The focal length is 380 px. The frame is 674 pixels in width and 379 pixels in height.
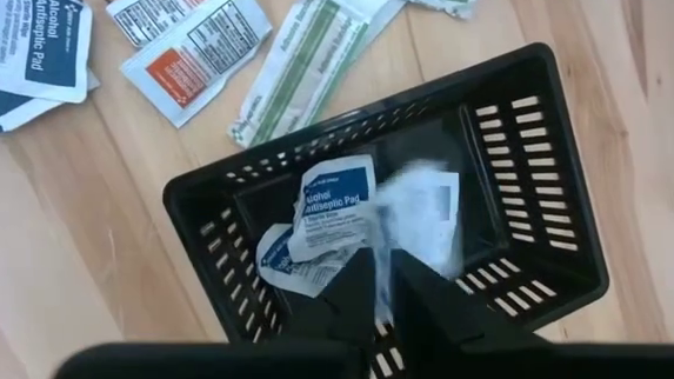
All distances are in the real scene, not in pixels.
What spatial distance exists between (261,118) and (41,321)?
136 mm

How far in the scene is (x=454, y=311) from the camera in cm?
6.7

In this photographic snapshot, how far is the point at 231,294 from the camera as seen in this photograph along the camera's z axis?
0.491 feet

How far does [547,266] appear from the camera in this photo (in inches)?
7.14

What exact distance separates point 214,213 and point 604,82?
0.220 m

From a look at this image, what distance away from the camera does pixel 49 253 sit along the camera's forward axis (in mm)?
172

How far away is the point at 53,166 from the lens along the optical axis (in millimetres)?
171

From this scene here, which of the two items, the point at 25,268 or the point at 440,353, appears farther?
the point at 25,268

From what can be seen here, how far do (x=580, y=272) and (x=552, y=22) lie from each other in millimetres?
133

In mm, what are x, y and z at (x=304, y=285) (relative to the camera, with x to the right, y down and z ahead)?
(-16, 46, 182)

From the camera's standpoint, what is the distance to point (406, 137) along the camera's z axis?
0.638 feet

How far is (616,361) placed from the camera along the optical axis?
0.034 meters

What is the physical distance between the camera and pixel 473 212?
202 mm

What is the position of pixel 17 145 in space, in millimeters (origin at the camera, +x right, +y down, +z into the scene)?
(-139, -19, 167)

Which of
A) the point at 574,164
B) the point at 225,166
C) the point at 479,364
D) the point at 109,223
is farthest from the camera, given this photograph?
the point at 109,223

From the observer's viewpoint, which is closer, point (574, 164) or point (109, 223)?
point (574, 164)

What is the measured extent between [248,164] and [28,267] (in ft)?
0.395
